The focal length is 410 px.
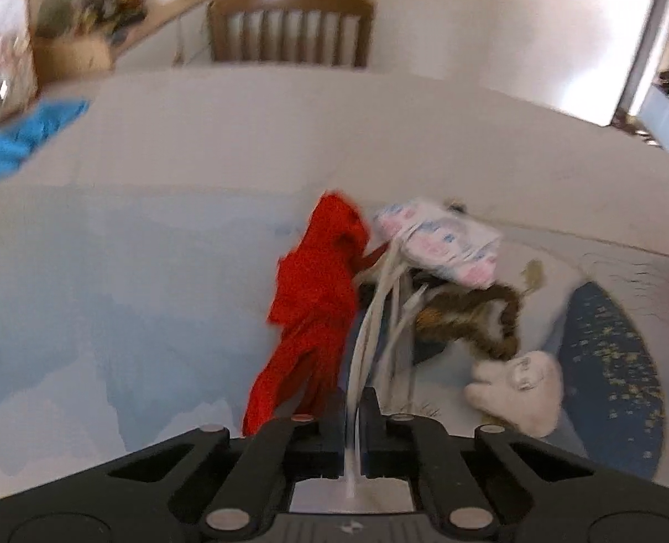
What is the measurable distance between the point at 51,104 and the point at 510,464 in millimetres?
657

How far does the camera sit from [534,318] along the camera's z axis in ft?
0.877

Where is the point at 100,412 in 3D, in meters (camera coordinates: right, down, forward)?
(-0.142, 0.082, 0.210)

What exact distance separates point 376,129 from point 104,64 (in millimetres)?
511

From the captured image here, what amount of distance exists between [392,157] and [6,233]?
15.52 inches

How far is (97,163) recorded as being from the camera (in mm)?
386

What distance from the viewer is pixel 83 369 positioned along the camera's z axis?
229 millimetres

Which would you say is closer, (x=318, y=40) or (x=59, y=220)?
(x=59, y=220)

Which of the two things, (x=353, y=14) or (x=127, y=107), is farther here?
(x=353, y=14)

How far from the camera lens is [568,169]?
40.5cm

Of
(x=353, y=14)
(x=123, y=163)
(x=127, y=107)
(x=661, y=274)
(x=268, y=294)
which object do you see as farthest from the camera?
(x=353, y=14)

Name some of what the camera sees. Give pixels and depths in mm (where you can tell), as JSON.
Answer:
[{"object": "red cloth", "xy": [319, 290], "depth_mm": 225}, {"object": "white cable", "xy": [366, 336]}]

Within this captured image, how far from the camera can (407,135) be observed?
0.420 meters

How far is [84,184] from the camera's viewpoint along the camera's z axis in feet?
1.181

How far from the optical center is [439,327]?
0.788 feet

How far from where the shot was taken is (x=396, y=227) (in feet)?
1.025

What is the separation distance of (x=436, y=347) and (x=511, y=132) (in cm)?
33.0

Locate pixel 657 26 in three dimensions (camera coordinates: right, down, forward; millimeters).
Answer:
(2174, -1759, 1809)
